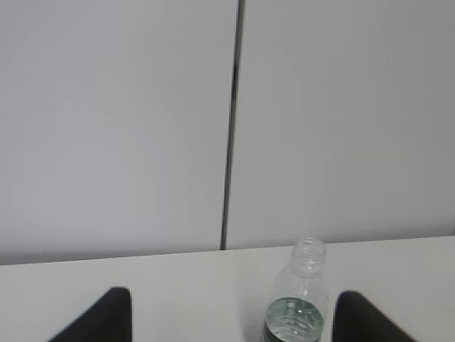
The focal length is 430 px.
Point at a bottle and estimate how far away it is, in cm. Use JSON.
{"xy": [295, 313], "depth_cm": 39.6}
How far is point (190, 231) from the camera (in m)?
0.629
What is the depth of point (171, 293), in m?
0.561
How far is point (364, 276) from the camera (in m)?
0.613
